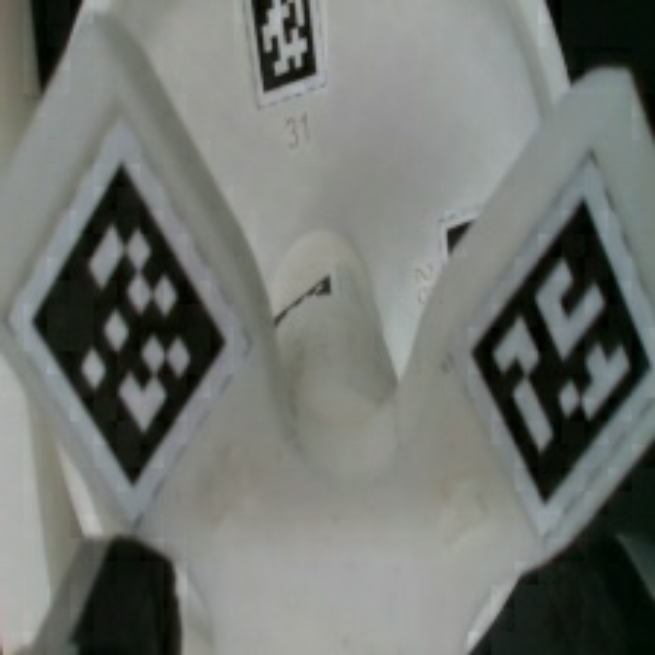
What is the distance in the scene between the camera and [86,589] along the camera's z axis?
0.068m

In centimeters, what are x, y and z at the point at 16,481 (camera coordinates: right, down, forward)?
(-10.8, 3.0, 15.7)

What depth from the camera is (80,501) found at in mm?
179

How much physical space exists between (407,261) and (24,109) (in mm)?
138

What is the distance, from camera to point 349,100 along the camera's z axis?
169mm

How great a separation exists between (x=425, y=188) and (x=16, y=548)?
0.538 ft

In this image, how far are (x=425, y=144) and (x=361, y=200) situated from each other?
1.05 inches

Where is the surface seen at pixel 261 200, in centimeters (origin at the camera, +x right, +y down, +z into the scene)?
(-2.6, -2.6, 17.3)

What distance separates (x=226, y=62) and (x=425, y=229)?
0.266ft

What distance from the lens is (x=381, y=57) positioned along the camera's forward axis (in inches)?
6.56

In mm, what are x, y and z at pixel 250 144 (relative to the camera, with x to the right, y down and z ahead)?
(-30, -37, 169)

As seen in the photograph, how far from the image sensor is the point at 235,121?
16.7cm

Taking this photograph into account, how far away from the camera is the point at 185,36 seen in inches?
6.32

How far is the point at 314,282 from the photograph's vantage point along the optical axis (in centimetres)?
17.1

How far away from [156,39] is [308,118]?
54mm

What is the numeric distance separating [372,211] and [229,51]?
0.061 m

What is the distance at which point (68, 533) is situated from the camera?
178 millimetres

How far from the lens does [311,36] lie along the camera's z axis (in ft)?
0.537
